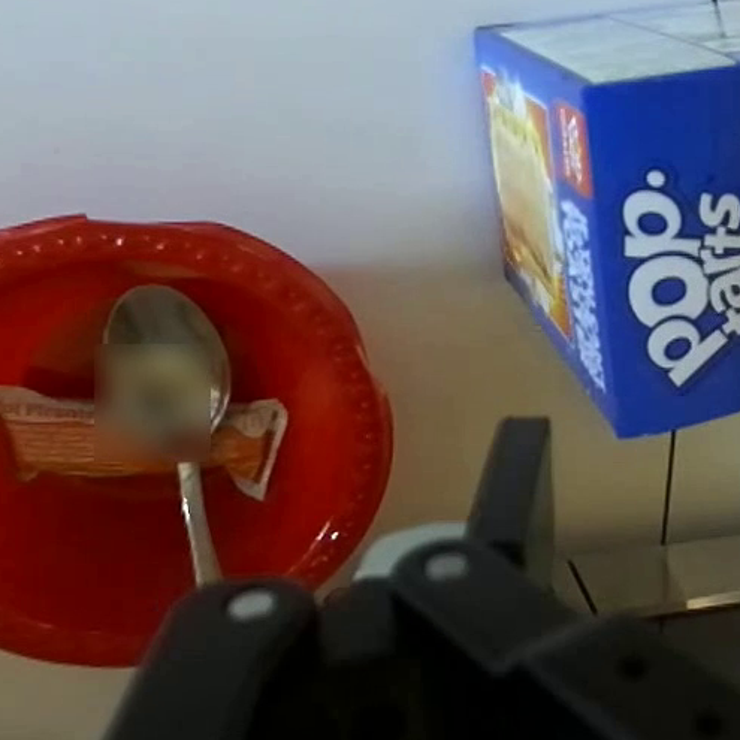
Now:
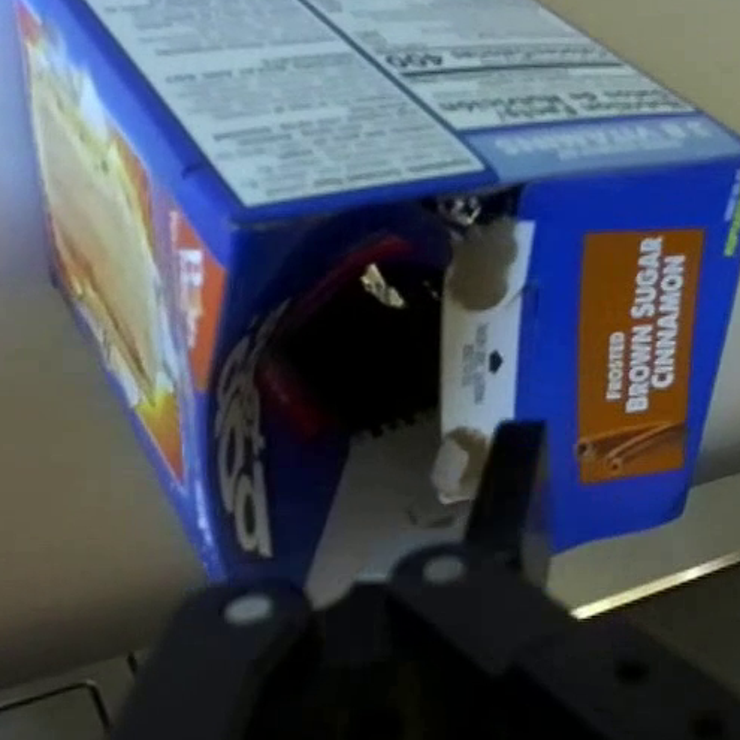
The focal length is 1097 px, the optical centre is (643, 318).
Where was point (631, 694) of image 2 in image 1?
on the gripper
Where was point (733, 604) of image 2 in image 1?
out of view
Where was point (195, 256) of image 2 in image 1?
[567, 117]
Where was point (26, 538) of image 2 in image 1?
hidden
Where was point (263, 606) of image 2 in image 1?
on the gripper
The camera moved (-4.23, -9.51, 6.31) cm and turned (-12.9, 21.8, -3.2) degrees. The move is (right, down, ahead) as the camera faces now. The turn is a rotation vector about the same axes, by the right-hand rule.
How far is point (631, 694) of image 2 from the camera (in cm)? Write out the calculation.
In image 1: it moves with the camera, so can't triangulate
Depth ≈ 8.9 cm
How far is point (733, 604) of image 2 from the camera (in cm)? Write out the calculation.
In image 1: out of view, so can't triangulate
Depth ≈ 40.0 cm
